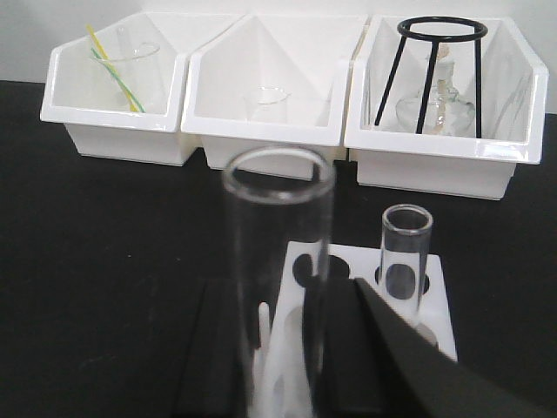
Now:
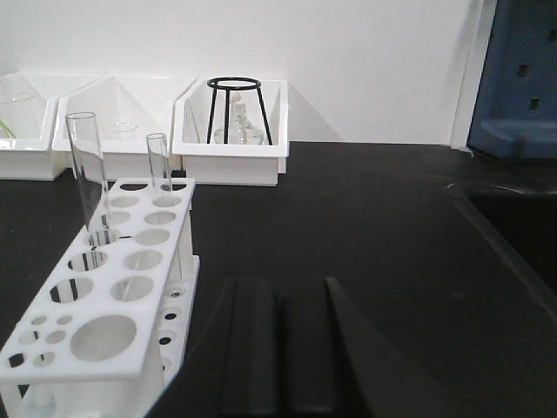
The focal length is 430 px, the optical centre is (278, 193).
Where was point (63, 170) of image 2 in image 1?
[193, 152]
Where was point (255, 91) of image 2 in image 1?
[473, 42]
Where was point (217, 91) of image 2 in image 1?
[407, 39]
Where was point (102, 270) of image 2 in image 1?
out of view
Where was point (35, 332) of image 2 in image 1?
out of view
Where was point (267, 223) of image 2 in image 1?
[508, 286]
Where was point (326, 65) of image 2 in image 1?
out of view
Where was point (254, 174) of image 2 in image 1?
[468, 182]
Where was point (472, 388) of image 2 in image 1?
out of view
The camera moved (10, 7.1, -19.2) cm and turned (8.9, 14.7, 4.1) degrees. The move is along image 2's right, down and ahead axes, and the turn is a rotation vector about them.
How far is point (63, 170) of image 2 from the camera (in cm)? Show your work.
Same point in image 1: (193, 152)
Lens distortion: small
Without the rotation = (193, 152) rotated by (-8.9, -14.7, -4.1) degrees = (69, 230)
Disparity in y = 230 - 170 = 60 px
Pixels from centre = 230 - 193 = 37 px
Depth = (focal length · move down - pixels from centre · move ahead) / disparity = (430 · 7.1 - 37 · (-19.2)) / 60 = (3053 - (-710.4)) / 60 = 3763.4 / 60 = 62.7 cm
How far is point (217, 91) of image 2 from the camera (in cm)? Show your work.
Same point in image 1: (407, 39)
Lens distortion: small
Without the rotation = (407, 39) rotated by (-8.9, -14.7, -4.1) degrees = (282, 111)
Disparity in x = 282 - 217 = 65 px
Pixels from centre = 282 - 278 = 4 px
Depth = (focal length · move right - pixels from centre · move ahead) / disparity = (430 · 10 - 4 · (-19.2)) / 65 = (4300 - (-76.8)) / 65 = 4376.8 / 65 = 67.3 cm
